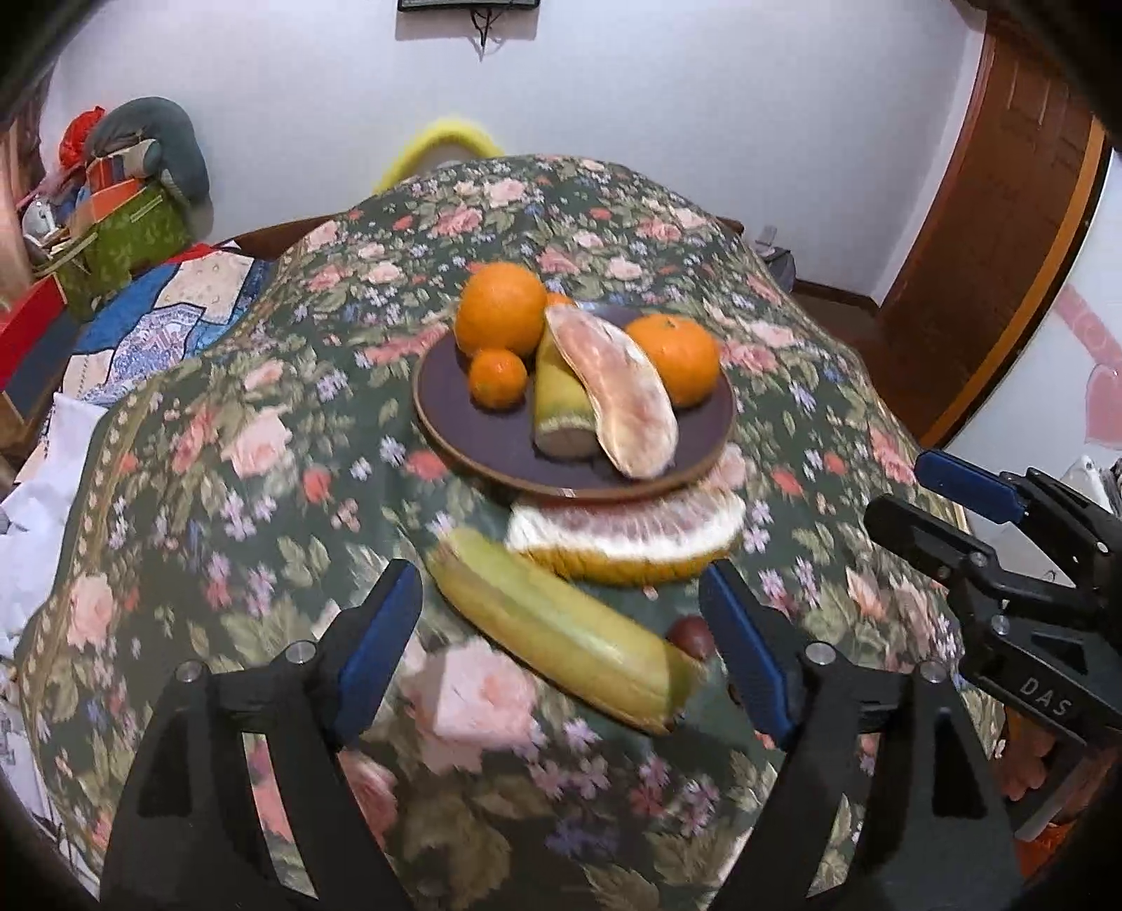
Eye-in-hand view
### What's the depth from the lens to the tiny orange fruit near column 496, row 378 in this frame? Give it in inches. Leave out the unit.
8.9

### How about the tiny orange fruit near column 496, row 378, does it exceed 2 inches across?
No

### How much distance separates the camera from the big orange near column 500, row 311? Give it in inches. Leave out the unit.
9.1

